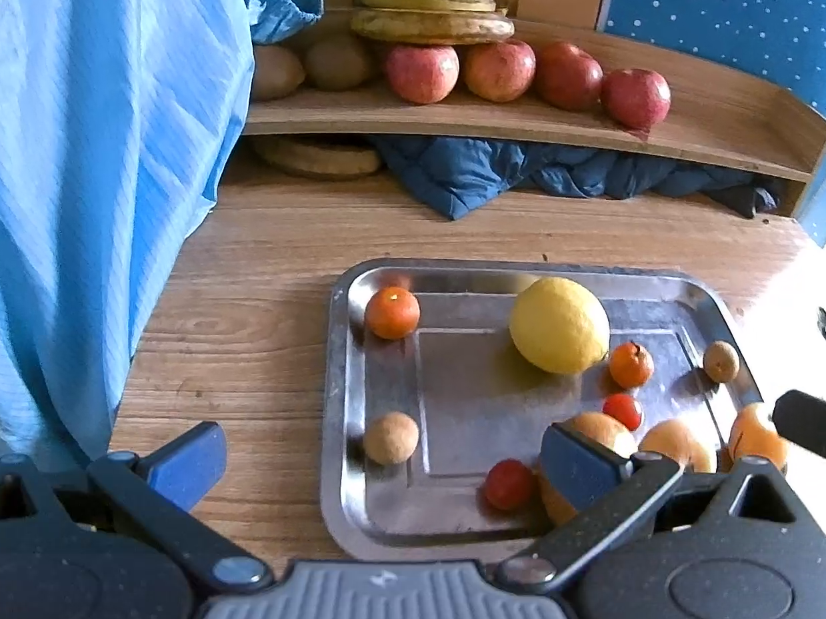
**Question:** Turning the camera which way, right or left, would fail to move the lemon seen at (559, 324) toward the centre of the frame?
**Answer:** left

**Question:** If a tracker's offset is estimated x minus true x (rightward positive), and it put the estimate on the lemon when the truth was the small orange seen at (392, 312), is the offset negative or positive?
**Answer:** positive

